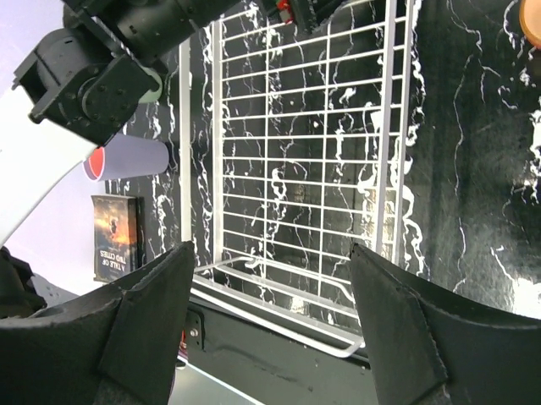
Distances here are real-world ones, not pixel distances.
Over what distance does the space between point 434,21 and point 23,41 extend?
0.794 m

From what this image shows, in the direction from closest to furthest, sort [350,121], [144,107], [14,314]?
[14,314] → [350,121] → [144,107]

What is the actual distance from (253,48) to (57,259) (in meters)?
0.654

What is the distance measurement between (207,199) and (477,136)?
0.403m

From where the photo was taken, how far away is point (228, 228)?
53.9 centimetres

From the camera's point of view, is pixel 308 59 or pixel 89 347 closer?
pixel 89 347

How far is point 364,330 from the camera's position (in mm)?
122

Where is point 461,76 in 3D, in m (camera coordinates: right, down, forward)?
(0.184, -0.121, 0.315)

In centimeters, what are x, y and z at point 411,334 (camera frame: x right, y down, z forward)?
(3.5, 3.2, 8.0)

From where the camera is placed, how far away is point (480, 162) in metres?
0.310

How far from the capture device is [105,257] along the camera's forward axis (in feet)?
2.560

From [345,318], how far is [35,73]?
40.1cm

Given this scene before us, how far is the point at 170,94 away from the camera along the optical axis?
2.005 ft

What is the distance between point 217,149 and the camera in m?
0.468

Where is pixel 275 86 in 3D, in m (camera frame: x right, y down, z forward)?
(0.007, -0.159, 0.457)

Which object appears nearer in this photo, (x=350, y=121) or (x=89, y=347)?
(x=89, y=347)

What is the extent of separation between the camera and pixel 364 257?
123mm

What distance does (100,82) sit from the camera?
0.244 meters

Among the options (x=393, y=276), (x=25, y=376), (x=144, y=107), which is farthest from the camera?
(x=144, y=107)

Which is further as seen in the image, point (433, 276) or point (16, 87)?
point (433, 276)

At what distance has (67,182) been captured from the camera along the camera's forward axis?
764 millimetres

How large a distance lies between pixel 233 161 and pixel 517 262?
38.0cm

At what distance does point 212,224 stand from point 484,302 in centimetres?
39.9
